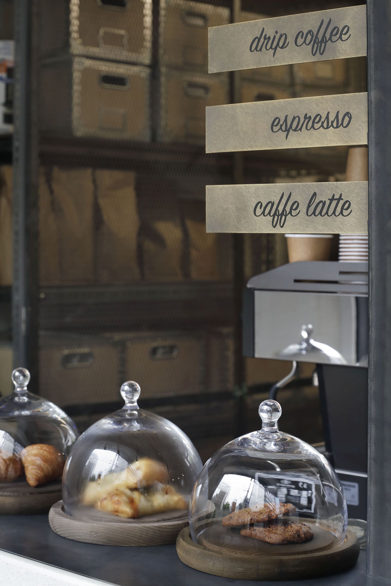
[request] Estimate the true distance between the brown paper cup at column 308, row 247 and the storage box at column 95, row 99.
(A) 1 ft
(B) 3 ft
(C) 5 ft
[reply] C
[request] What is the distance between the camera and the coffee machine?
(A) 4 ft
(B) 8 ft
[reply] B
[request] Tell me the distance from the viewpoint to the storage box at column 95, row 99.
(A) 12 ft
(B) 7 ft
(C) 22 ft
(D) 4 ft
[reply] A
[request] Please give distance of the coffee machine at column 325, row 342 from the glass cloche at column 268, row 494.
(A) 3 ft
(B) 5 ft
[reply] A
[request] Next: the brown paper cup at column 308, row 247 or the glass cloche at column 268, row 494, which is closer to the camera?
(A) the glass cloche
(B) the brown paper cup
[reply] A
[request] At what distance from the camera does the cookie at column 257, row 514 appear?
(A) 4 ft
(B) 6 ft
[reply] B
